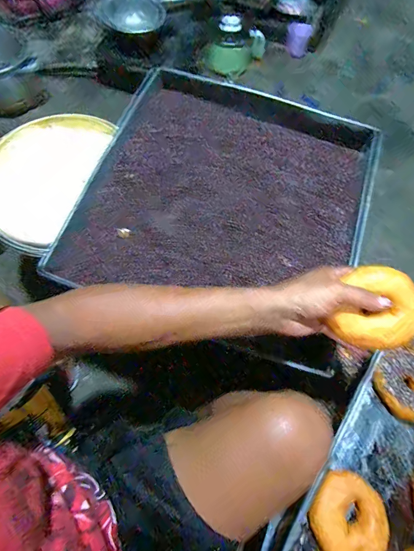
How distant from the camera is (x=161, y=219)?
0.547m

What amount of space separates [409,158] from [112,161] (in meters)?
1.183

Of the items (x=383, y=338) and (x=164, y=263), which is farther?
(x=164, y=263)

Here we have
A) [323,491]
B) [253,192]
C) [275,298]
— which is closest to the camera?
[275,298]

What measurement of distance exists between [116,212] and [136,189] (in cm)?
5.4

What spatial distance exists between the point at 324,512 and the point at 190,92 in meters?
0.738

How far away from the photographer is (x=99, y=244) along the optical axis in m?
0.524

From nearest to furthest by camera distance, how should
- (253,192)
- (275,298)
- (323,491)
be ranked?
(275,298) < (323,491) < (253,192)

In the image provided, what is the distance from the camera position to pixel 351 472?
466mm

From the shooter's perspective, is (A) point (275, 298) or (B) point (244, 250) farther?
(B) point (244, 250)

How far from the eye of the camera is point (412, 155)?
1.203 metres

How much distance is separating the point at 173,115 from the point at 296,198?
28.8 centimetres

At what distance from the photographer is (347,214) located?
56.3 centimetres

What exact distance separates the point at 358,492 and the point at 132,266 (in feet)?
1.561

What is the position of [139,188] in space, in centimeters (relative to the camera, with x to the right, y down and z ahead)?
(-12.0, -15.6, 55.1)

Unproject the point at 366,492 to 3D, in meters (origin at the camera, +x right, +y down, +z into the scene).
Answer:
(0.229, 0.310, 0.456)

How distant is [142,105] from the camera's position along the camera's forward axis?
1.898 ft

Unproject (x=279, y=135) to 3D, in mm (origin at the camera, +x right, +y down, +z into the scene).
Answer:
(146, -283, 622)

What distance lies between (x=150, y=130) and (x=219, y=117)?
0.148 meters

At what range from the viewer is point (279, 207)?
56.4 cm

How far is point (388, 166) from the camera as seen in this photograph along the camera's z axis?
1245 mm

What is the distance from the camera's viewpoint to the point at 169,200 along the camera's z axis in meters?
0.559

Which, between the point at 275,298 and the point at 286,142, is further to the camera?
the point at 286,142
